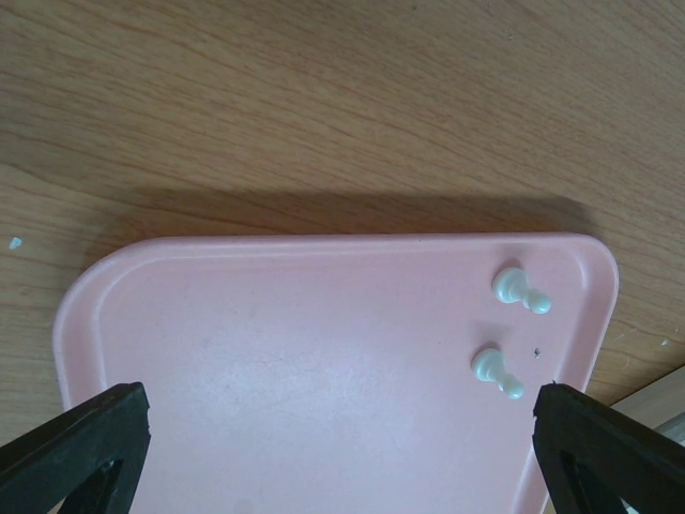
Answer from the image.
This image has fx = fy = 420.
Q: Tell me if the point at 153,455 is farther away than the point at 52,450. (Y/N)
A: Y
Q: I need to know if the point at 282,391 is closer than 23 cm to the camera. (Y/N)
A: Y
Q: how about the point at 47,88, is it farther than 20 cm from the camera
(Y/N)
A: N
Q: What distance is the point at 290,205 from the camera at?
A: That's 14 cm.
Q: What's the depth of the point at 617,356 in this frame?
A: The camera is 23 cm from the point at 617,356.
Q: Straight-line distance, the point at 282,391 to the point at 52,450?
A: Roughly 11 cm.
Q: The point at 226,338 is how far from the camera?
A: 15 cm, roughly.
